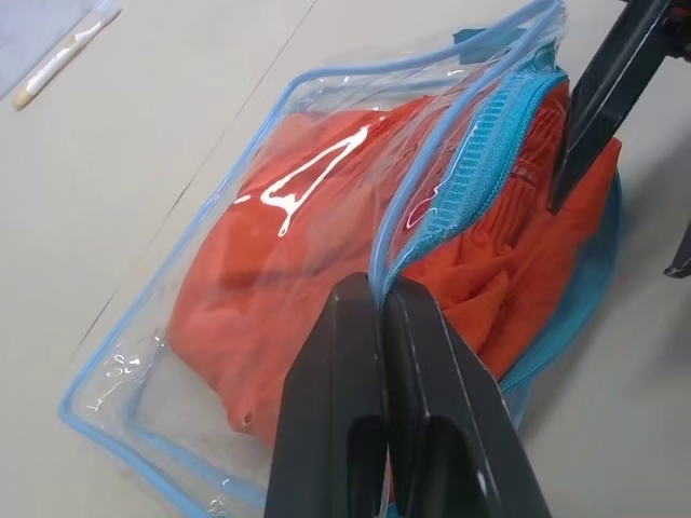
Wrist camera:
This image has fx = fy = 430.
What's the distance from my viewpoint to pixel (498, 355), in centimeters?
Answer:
13.6 cm
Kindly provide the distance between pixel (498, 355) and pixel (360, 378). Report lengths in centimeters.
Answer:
8.9 cm
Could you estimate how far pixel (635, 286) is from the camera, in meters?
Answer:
0.153 m
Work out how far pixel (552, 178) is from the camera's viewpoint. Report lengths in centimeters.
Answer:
13.7 cm
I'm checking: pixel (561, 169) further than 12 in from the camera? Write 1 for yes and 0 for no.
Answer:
0
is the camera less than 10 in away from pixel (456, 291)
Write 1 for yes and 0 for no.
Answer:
1
